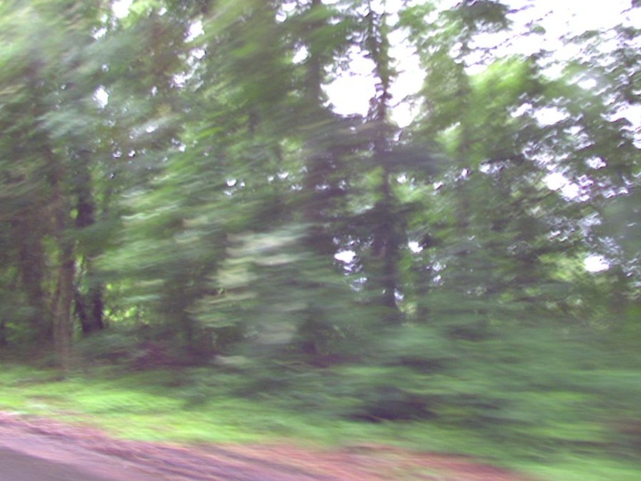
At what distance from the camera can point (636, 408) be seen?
26.3ft

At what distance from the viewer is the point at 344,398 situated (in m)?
10.1

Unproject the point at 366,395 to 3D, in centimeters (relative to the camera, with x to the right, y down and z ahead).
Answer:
(55, 177, 880)

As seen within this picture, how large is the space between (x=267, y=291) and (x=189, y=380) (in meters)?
3.89

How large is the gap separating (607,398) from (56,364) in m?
12.7

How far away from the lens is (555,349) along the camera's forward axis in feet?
25.8

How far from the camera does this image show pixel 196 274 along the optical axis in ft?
39.2

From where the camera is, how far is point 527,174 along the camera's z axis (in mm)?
17562

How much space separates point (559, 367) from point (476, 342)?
127 centimetres

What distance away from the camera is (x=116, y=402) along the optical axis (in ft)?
36.7

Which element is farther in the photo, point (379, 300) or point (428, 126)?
point (428, 126)

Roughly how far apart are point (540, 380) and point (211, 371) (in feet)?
21.7

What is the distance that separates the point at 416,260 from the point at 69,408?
5.63 meters

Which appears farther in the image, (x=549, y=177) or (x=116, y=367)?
(x=549, y=177)

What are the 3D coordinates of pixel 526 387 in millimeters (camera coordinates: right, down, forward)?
(2045, 1417, 7350)

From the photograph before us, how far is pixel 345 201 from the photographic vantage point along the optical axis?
9.98 m

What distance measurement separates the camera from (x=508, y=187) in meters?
33.8

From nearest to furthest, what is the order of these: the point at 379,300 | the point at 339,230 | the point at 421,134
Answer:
the point at 379,300
the point at 339,230
the point at 421,134

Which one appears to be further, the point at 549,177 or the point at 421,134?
the point at 549,177

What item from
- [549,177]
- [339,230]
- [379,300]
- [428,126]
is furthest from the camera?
[549,177]

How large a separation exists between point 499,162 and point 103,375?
30.8 feet

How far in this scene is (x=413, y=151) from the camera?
33.6 feet

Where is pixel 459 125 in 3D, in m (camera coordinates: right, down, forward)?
(2.61, -2.08, 14.08)
